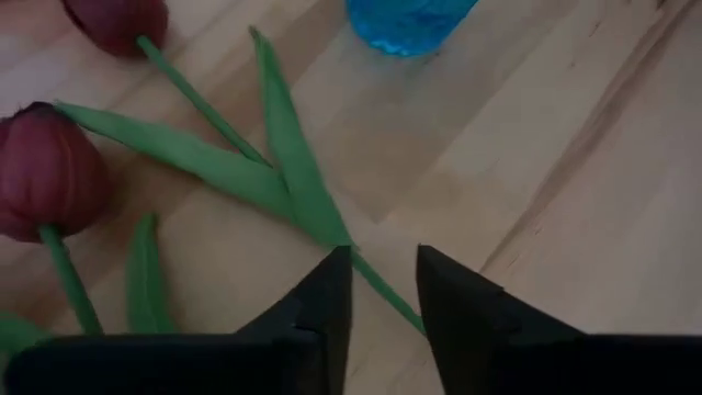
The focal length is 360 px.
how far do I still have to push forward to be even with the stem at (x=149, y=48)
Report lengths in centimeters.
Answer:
around 6.0 centimeters
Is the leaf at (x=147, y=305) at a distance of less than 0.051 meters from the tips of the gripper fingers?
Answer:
nope
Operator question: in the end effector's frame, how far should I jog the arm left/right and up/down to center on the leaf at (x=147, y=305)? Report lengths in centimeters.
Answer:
left by 8.4 centimeters; down by 2.3 centimeters
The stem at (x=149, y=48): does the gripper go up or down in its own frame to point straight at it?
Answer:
up
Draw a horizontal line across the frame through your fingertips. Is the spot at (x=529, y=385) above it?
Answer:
nope
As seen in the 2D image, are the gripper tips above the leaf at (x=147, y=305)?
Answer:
yep
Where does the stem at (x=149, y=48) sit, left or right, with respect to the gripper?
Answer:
left
